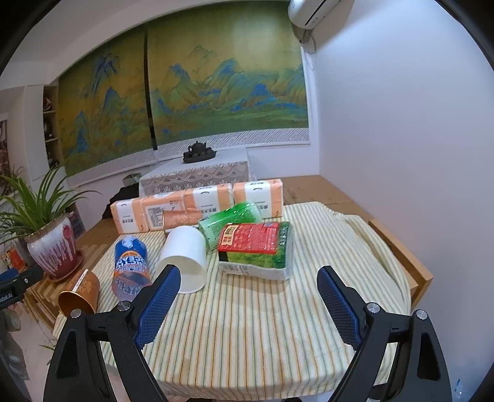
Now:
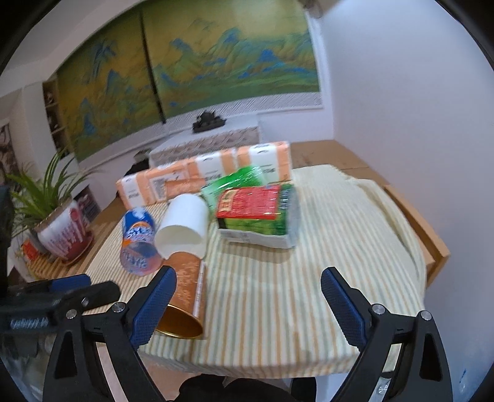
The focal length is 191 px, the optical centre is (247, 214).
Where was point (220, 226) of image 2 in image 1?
[220, 259]
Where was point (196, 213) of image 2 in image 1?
[196, 244]
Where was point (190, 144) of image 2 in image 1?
[180, 174]
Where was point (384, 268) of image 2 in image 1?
[372, 294]
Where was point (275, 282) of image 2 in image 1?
[272, 311]
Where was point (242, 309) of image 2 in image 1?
[243, 336]
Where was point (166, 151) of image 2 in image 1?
[156, 178]
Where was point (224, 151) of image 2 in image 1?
[221, 186]
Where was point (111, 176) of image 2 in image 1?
[98, 196]
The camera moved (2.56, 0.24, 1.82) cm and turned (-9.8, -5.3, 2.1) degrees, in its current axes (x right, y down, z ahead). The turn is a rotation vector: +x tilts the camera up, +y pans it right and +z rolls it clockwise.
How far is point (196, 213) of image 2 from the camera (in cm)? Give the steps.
Match in image 1: (196, 244)
Lens distortion: small
Without the rotation = (196, 244) rotated by (9.8, 5.3, -2.1) degrees = (216, 212)
Shift in x = 216 - 196 = 20 px
Pixels from centre = 216 - 247 = -31 px
Depth = (focal length * move right - pixels from centre * move ahead) / shift = (191 * 2.56 - (-31) * 1.82) / 20 = (488.96 - (-56.42)) / 20 = 545.38 / 20 = 27.3 cm
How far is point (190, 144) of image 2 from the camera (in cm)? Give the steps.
Match in image 1: (180, 174)
Lens distortion: too large to triangulate
Depth by eye ≈ 103.2 cm
